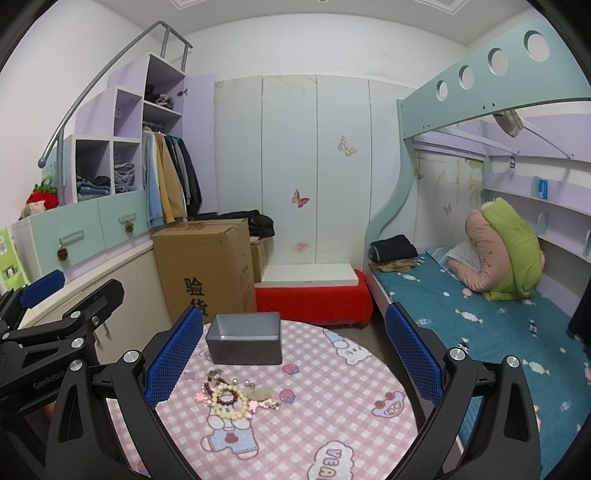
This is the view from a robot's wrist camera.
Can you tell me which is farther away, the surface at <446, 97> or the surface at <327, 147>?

surface at <327, 147>

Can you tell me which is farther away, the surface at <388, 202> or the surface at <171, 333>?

surface at <388, 202>

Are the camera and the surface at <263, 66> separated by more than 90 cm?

yes

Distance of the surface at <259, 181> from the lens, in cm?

163

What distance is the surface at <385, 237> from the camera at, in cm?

168

